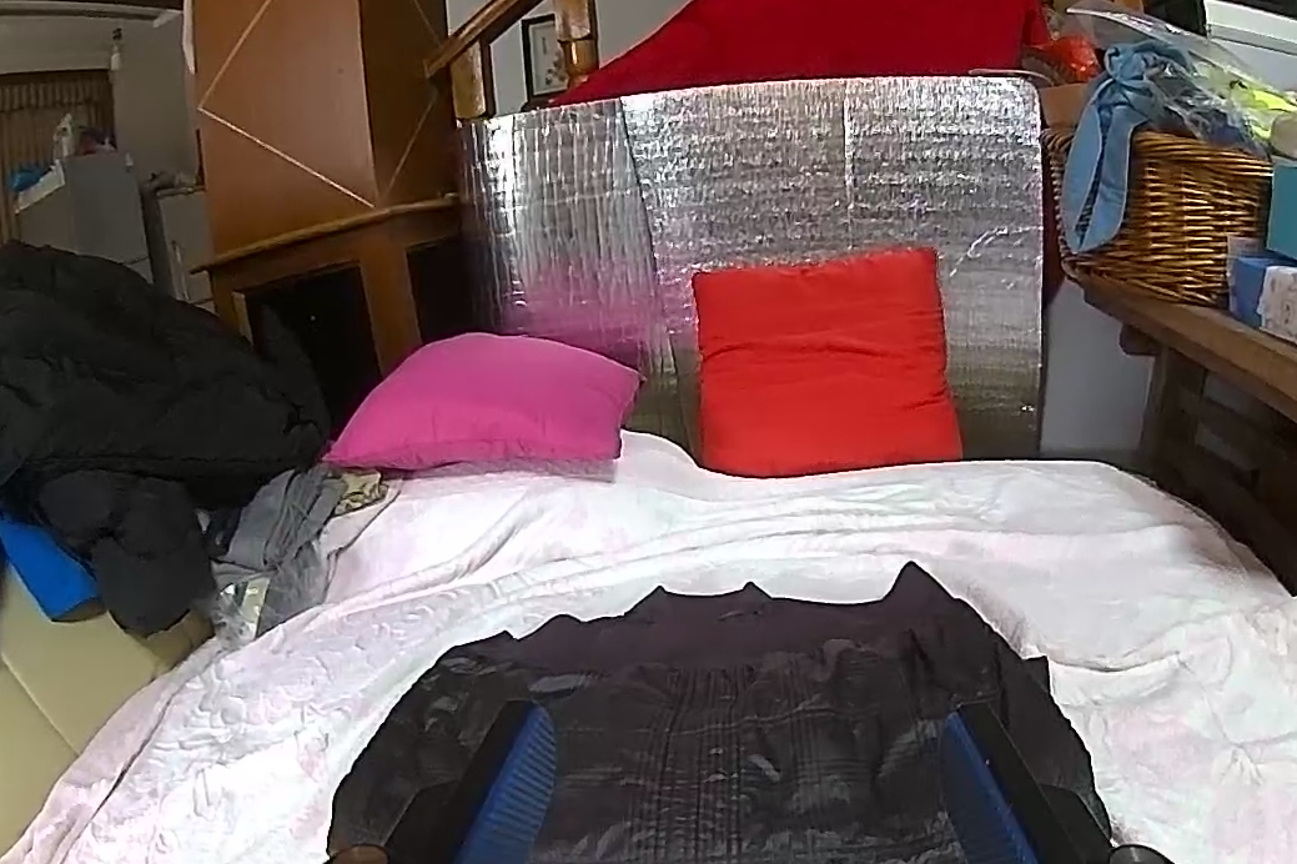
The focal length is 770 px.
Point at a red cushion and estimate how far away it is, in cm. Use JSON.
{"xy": [825, 363], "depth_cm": 118.1}
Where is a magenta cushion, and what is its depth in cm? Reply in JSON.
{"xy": [478, 397], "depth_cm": 95.8}
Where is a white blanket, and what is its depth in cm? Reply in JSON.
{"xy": [1235, 752], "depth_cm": 49.2}
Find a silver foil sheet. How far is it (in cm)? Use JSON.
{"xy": [597, 205], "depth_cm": 125.7}
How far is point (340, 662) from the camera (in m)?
0.742
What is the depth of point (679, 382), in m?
1.379
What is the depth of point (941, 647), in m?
0.586
